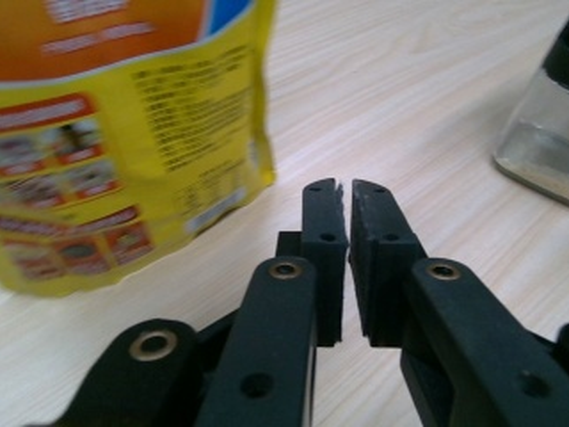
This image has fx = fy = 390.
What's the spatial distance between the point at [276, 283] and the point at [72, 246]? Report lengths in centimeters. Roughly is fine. Around 12 cm
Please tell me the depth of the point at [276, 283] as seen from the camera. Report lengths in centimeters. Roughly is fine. Around 7 cm
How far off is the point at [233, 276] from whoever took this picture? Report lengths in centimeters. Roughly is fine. Around 19 cm
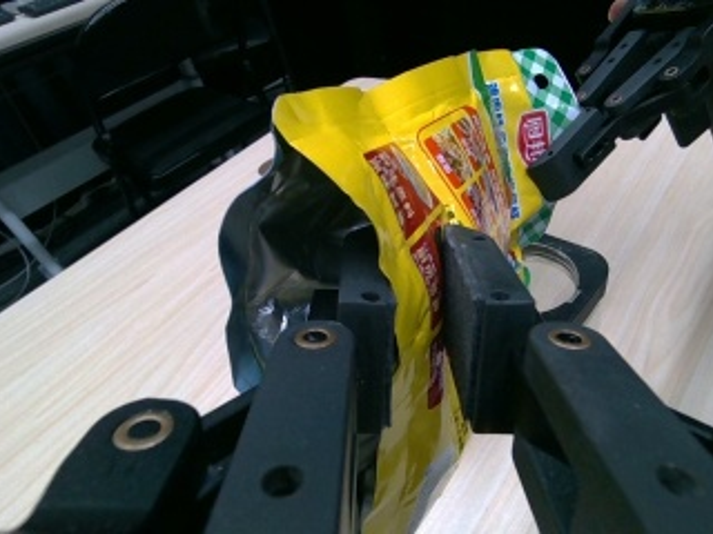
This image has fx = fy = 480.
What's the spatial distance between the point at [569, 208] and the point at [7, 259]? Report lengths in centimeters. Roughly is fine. Around 202 cm
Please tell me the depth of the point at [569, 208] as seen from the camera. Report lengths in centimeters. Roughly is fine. Around 42 cm
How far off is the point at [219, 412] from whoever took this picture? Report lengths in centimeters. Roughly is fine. Around 7 cm
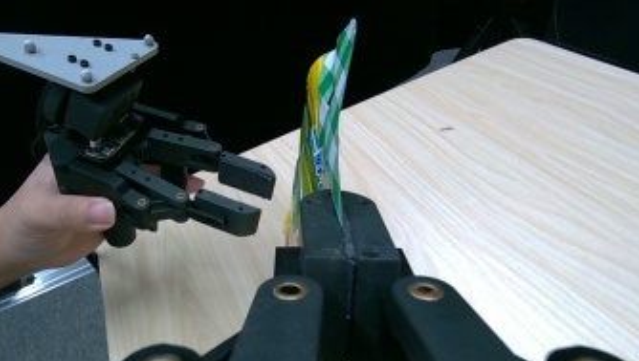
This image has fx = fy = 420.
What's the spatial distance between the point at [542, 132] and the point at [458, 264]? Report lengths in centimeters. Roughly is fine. Around 19 cm
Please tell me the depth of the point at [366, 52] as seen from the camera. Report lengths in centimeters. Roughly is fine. Around 139 cm
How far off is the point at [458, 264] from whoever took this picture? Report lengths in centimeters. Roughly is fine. Around 32 cm
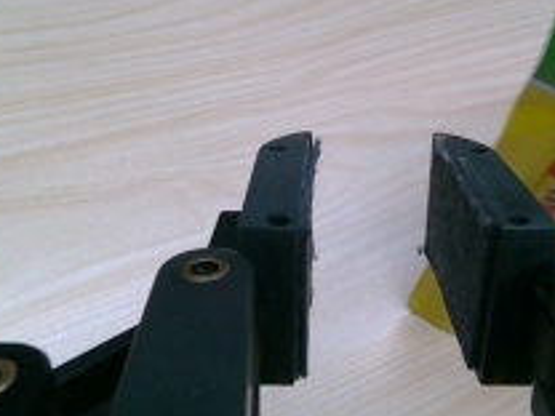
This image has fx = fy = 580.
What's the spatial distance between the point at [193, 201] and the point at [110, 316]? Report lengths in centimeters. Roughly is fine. Around 5 cm
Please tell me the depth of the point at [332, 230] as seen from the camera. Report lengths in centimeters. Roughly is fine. Around 23 cm
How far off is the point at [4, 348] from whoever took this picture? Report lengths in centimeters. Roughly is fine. Around 7 cm
